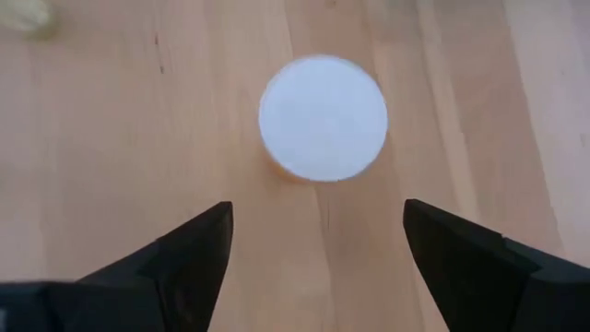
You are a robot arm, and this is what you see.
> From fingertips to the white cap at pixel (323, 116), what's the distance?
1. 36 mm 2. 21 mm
1.
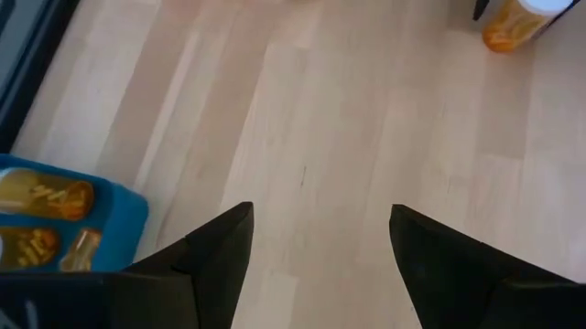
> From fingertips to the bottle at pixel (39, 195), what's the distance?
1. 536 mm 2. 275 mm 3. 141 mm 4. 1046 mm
2.
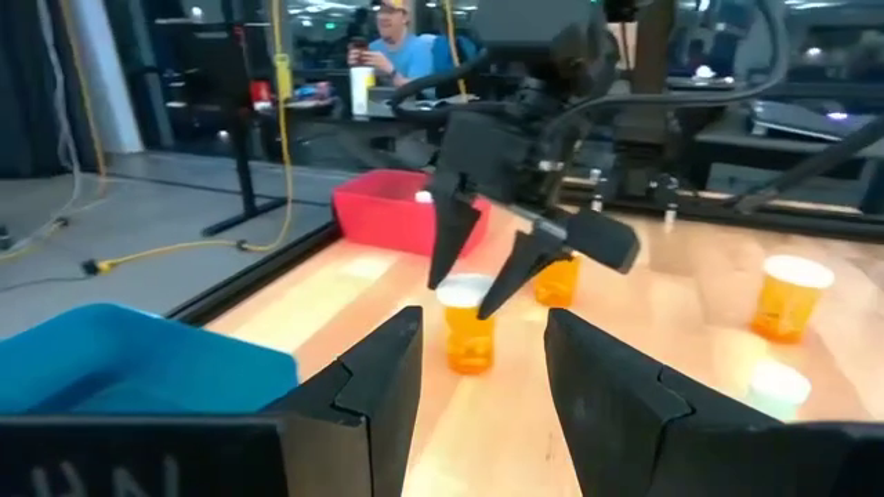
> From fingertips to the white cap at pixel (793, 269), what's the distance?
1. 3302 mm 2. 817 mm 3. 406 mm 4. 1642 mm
3.
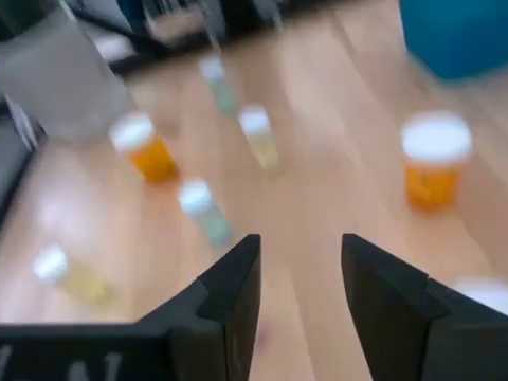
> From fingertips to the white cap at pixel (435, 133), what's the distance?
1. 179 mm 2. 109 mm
1.
